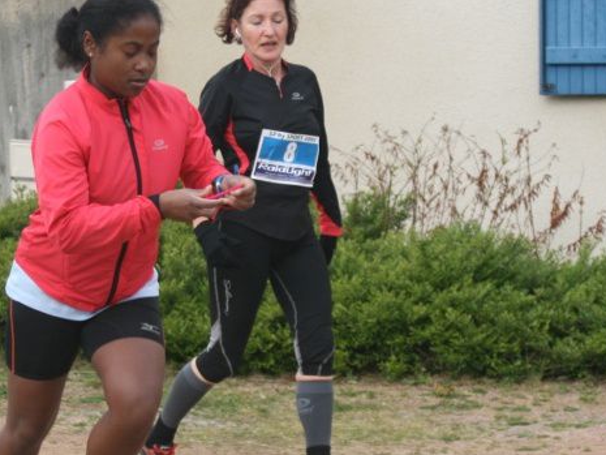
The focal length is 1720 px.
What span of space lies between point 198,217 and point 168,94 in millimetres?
547

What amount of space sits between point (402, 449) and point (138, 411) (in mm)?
2737

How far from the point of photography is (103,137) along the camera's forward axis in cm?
480

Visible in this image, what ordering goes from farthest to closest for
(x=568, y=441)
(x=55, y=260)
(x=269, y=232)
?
1. (x=568, y=441)
2. (x=269, y=232)
3. (x=55, y=260)

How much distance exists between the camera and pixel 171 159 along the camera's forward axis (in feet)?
16.3

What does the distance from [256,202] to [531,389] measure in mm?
2815

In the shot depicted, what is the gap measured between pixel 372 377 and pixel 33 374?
421cm

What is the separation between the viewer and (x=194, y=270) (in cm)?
940

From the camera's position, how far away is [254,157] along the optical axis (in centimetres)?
629

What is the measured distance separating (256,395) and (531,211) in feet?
9.07

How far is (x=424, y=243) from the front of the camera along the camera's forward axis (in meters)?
9.33

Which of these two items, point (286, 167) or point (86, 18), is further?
point (286, 167)

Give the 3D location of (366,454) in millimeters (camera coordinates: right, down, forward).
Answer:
(272, 963, 7271)

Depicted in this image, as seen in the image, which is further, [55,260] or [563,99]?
[563,99]

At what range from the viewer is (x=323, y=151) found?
254 inches

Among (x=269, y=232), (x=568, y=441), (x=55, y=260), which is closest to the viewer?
(x=55, y=260)

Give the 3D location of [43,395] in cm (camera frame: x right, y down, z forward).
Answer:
(-75, 48, 492)

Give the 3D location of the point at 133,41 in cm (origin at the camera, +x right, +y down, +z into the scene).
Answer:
(-47, -52, 480)

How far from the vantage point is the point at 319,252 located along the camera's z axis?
6.40 m

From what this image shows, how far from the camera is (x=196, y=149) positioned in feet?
16.9

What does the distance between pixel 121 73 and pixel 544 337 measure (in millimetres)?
4365

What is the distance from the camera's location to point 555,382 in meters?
8.72

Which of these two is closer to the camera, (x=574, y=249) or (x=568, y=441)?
(x=568, y=441)
